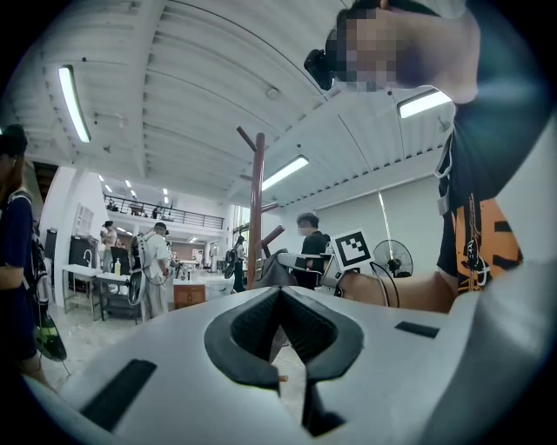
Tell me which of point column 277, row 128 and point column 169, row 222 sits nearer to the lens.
point column 277, row 128

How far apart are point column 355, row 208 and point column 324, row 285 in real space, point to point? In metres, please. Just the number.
3.17

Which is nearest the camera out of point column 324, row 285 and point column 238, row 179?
point column 324, row 285

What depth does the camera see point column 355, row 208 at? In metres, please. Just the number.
2.85

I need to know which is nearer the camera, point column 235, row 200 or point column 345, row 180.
point column 345, row 180

